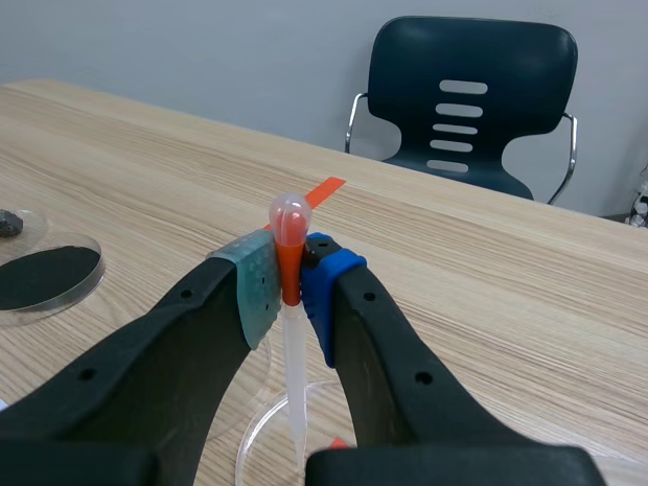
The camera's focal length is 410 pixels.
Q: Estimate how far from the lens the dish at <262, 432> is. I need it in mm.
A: The depth is 210mm.
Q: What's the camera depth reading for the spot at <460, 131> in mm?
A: The depth is 1012mm.
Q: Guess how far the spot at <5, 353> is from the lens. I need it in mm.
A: I'd estimate 249mm.
